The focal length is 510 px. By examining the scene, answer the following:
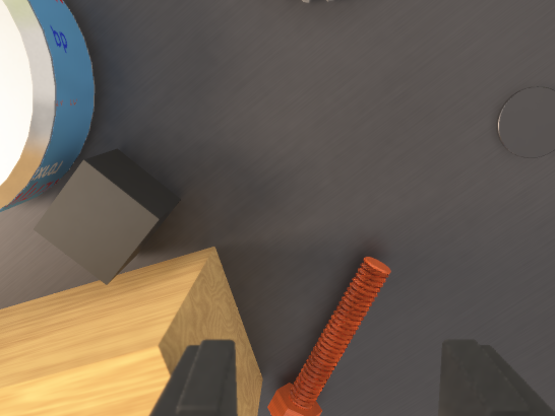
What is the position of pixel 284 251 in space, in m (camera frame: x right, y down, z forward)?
(0.002, 0.015, 0.178)

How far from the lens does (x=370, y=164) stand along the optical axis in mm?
169

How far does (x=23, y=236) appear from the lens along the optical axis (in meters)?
0.18

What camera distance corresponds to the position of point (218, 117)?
16.8cm

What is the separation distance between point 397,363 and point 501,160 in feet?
0.26

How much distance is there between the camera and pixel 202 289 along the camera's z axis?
15.1 centimetres

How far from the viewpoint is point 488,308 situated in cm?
17.8

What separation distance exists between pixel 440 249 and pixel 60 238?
122mm

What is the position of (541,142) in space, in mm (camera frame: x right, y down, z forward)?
(83, -21, 163)

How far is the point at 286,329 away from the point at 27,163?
101mm

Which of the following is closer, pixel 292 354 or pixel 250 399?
pixel 250 399

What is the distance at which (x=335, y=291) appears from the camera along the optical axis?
0.591 ft

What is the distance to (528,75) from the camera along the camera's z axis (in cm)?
16.0

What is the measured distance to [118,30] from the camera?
0.16m

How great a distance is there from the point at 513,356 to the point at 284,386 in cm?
8.2
